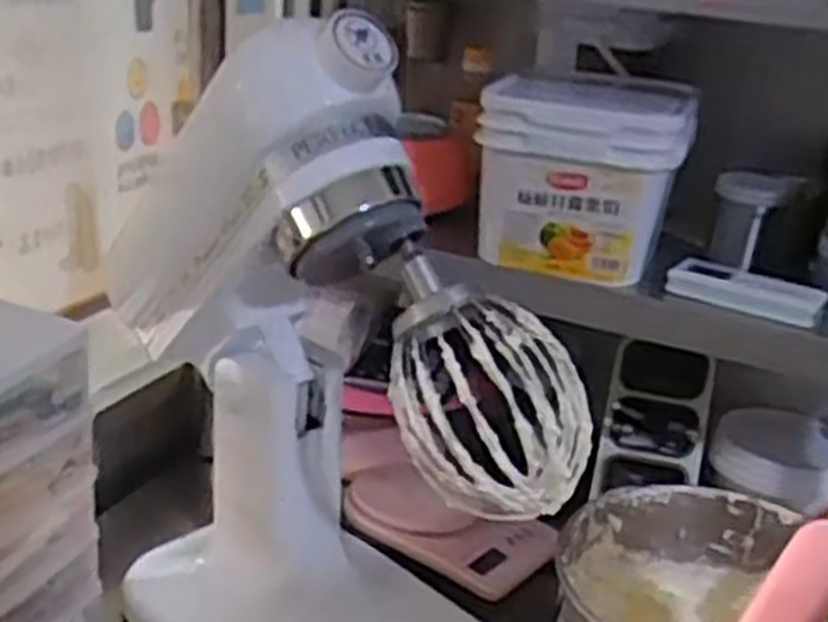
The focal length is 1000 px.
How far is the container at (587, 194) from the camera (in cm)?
89.0
